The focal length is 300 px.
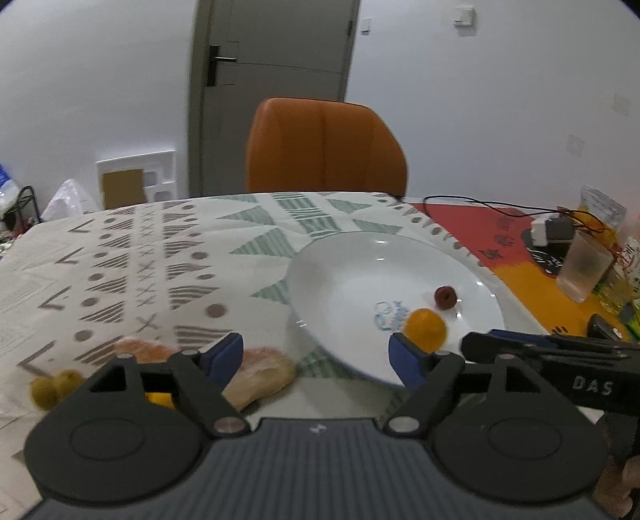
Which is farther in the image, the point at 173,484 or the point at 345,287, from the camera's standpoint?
the point at 345,287

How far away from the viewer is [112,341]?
195mm

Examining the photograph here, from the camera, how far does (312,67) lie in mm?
1393

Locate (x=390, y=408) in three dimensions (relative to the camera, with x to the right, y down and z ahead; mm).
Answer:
(53, 103, 196)

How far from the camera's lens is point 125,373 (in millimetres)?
76

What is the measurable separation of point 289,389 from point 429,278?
19.7cm

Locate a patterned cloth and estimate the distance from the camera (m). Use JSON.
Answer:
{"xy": [120, 272], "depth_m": 0.274}

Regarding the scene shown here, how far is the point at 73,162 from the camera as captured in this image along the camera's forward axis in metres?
1.137

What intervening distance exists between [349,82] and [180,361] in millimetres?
1803

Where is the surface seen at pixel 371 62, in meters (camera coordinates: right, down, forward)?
(0.283, -1.080, 1.279)

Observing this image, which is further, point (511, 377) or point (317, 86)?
point (317, 86)

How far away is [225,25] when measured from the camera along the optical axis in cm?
108.5

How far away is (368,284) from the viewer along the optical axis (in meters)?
0.309

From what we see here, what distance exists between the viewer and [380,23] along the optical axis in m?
1.125

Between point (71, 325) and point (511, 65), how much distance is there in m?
1.167

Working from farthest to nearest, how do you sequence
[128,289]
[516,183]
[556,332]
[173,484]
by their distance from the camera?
[516,183]
[556,332]
[128,289]
[173,484]

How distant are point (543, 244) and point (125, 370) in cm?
69.0

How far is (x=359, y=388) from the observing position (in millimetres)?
209
